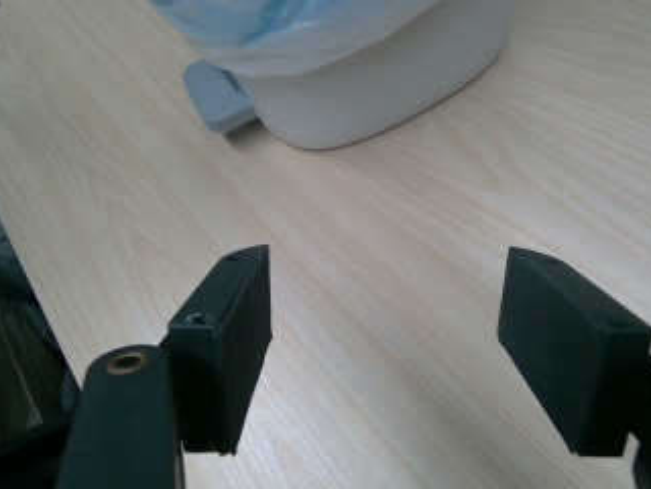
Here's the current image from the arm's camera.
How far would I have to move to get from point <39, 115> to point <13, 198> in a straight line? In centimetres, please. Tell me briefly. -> The estimated distance from point <13, 198> to point <39, 115> is 8.5 centimetres.
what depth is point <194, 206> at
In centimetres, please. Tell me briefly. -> The z-distance from the camera to point <194, 206> is 28.2 centimetres.
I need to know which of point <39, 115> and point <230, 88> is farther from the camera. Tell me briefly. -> Checking point <39, 115> against point <230, 88>, the farther from the camera turns out to be point <39, 115>.
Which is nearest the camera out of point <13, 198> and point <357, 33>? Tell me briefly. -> Of point <13, 198> and point <357, 33>, the lower depth value goes to point <357, 33>.
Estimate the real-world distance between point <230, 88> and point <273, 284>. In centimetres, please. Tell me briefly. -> A string stretched from point <230, 88> to point <273, 284> would measure 13.1 centimetres.
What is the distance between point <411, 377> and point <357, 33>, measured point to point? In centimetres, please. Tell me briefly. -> distance from point <411, 377> to point <357, 33> is roughly 15.3 centimetres
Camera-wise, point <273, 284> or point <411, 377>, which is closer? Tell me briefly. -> The nearer to the camera, of point <273, 284> and point <411, 377>, is point <411, 377>.
